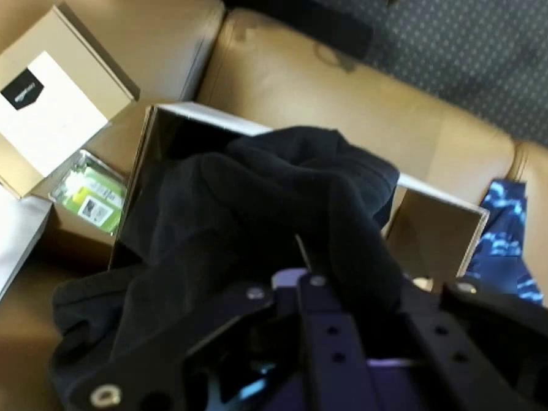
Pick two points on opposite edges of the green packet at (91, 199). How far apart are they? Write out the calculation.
Actual size ≈ 8.9 cm
Opposite edges: (80, 217), (111, 169)
Apparent size = √((111 - 80)² + (217 - 169)²) = 57 px
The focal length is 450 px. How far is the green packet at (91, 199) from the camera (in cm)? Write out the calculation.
Depth = focal length · actual size / apparent size = 450 · 8.9 / 57 = 70.3 cm
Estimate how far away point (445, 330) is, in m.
0.098
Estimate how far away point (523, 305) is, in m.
0.116
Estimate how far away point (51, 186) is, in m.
0.697
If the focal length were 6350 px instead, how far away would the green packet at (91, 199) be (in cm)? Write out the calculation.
Depth = focal length · actual size / apparent size = 6350 · 8.9 / 57 = 991.5 cm
